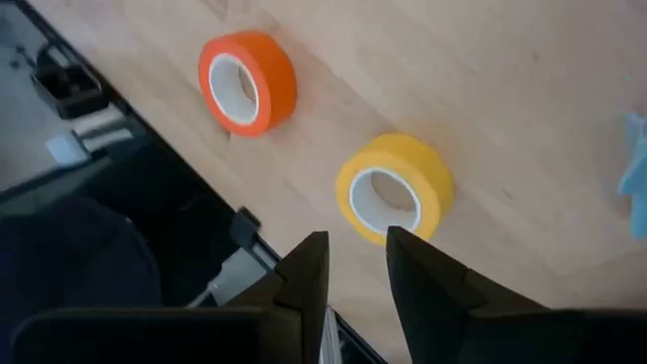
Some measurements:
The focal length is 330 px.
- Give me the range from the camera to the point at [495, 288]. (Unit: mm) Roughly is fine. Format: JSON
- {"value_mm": 65}
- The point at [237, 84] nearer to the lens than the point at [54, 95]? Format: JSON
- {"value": true}
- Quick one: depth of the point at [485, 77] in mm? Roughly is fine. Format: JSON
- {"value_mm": 141}
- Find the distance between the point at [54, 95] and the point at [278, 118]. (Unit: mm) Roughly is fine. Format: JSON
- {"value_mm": 249}
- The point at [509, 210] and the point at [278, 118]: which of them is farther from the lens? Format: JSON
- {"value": "point at [278, 118]"}
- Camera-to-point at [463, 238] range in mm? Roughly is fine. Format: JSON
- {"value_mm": 188}
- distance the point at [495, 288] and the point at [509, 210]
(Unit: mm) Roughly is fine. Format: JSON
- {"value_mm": 116}
